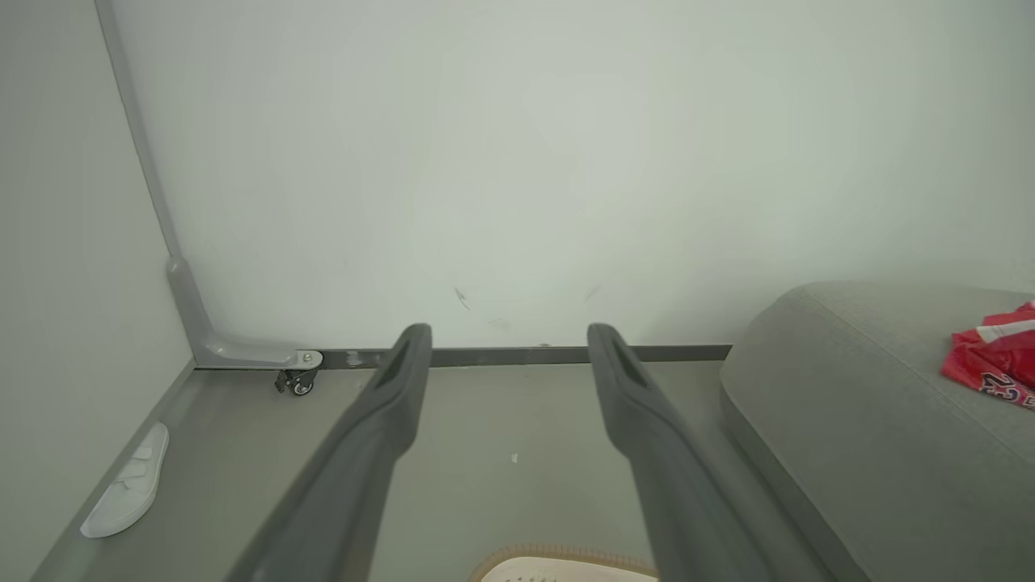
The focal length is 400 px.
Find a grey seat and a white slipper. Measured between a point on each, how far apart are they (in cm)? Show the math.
Grey seat: at (893, 453), depth ≈ 43.4 cm
White slipper: at (127, 499), depth ≈ 49.1 cm
Difference across the image ≈ 95.6 cm
Depth difference = 49.1 - 43.4 = 5.7 cm
Distance = sqrt(difference across the image^2 + depth difference^2) = sqrt(95.6^2 + 5.7^2) = 95.8 cm
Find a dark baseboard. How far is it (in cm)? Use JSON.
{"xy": [447, 356], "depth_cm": 82.4}
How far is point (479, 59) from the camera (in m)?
0.554
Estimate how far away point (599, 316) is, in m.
0.840
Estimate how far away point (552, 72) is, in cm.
57.7
